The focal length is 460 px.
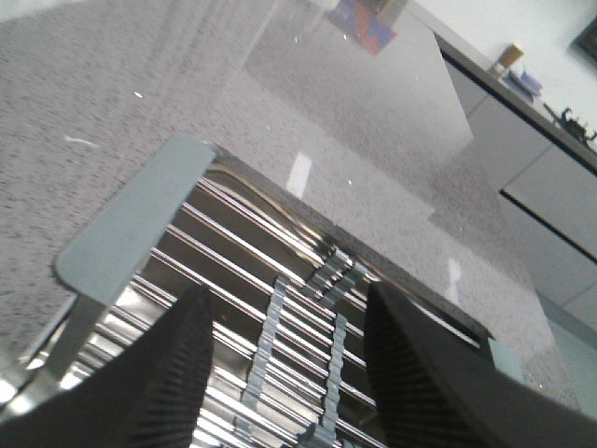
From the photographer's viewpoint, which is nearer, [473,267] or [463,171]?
[473,267]

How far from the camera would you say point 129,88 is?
396 millimetres

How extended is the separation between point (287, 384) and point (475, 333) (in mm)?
206

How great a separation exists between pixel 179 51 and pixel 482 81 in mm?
1861

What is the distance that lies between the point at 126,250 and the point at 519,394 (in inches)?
9.57

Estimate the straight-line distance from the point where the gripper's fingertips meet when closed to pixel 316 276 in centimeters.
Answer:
31.9

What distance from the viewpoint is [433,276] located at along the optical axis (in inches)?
18.86

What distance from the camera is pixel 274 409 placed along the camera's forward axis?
0.337 metres

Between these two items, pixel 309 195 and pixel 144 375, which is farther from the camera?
pixel 309 195

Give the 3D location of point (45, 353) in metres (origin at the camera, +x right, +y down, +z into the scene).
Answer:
(-0.116, 0.071, 0.221)

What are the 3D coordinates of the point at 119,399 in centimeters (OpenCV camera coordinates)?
(-2.5, 2.8, 6.7)

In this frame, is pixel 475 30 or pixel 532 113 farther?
pixel 475 30

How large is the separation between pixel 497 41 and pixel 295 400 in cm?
256.2

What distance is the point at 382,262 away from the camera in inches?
17.76

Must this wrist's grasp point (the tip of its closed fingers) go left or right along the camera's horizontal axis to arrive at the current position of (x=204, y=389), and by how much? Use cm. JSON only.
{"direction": "left", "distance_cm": 2.0}

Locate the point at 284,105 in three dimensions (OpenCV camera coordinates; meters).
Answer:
(-0.005, -0.121, 0.561)

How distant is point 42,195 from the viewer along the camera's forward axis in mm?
270

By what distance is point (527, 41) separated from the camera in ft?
8.009

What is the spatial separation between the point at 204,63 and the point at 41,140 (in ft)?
0.844

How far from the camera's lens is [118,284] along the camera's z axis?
255 mm

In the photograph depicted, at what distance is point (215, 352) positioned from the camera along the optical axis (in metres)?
0.358

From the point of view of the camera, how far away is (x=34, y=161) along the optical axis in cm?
28.3

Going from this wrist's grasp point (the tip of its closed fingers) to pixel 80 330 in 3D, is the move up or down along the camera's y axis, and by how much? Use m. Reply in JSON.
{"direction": "down", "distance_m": 0.039}

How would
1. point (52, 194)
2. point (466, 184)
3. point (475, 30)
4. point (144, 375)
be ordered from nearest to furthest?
1. point (144, 375)
2. point (52, 194)
3. point (466, 184)
4. point (475, 30)

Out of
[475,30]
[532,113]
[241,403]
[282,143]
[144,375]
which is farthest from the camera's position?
[475,30]

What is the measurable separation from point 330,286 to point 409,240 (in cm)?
12.0

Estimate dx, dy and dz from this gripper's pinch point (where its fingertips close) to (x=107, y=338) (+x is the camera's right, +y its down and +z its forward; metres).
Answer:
(-0.104, 0.046, 0.144)
